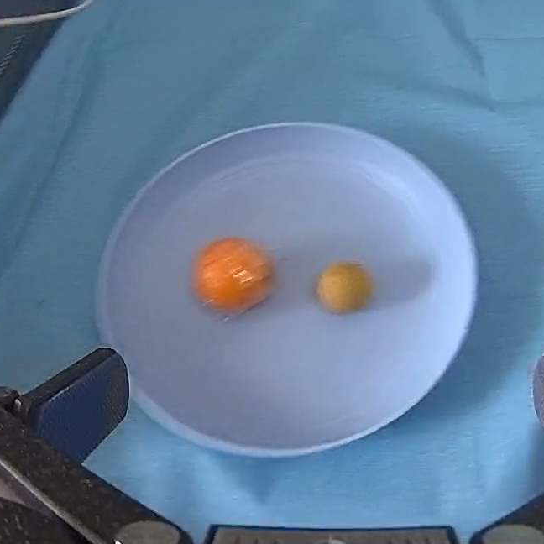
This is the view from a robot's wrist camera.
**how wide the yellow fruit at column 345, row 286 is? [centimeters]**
~3.0 cm

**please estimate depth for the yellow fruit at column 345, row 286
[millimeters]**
~314 mm

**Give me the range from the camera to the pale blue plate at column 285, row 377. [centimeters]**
~30.5 cm

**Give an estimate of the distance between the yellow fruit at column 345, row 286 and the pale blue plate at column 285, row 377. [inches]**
~2.2 in

